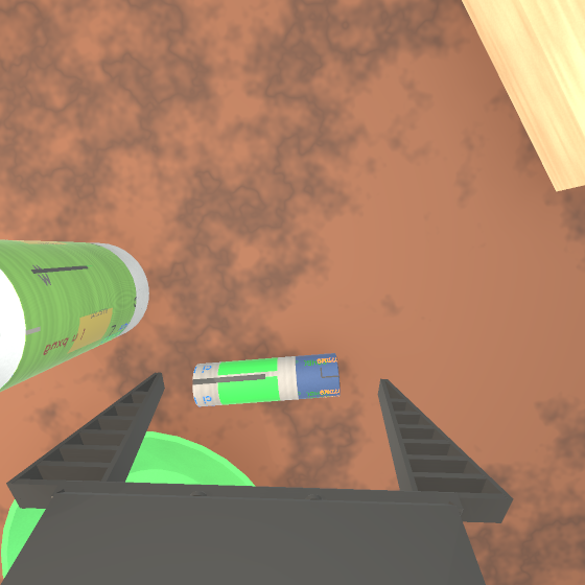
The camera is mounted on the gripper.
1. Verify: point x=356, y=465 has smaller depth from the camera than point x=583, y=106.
no
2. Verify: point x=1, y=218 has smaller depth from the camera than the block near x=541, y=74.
no
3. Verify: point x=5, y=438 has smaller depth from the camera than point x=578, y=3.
no
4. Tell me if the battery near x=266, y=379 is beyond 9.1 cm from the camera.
yes
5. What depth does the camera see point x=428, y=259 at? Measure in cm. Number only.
18.9
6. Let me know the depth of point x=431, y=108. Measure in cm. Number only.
18.1
